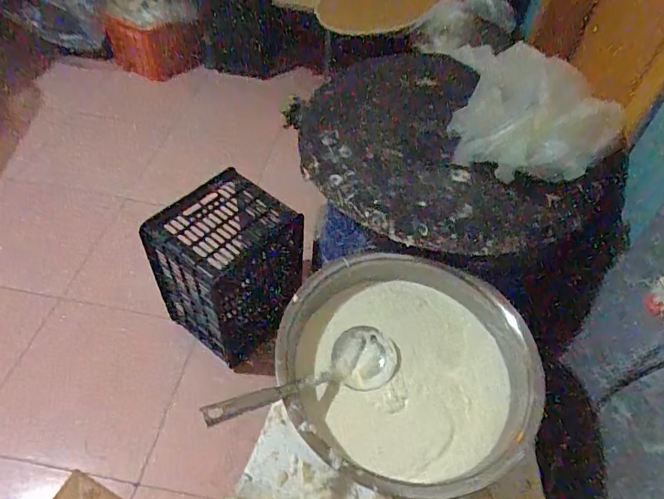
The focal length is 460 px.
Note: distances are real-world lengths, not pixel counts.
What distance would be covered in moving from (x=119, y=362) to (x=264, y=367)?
1.462 ft

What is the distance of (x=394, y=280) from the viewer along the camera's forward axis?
84.3 cm

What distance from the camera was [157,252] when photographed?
3.957ft

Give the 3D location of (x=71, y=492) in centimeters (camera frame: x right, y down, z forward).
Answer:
(-66.6, 62.1, 117.2)

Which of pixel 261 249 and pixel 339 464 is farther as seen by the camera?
pixel 261 249

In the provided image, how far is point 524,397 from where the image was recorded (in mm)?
736

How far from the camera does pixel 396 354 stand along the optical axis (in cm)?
78.3

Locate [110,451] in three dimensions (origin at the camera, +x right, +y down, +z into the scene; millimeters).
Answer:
(-615, 559, 1269)

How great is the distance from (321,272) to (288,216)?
447 millimetres

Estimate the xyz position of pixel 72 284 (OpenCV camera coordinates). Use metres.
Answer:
(-0.806, 0.109, 1.423)

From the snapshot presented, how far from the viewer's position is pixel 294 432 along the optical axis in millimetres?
772

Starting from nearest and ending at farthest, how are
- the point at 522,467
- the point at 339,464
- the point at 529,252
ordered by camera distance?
the point at 339,464
the point at 522,467
the point at 529,252

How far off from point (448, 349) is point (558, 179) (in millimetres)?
345

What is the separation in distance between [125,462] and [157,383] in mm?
222

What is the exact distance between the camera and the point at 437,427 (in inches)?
28.24

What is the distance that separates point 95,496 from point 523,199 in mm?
1244

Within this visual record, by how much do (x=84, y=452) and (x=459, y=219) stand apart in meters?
1.18

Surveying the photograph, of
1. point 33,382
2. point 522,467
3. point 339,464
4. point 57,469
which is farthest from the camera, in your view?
point 33,382

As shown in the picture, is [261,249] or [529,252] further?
[261,249]

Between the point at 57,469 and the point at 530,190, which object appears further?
the point at 57,469

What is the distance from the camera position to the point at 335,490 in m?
0.70

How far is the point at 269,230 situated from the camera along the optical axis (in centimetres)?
122.9

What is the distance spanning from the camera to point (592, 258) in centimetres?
80.0
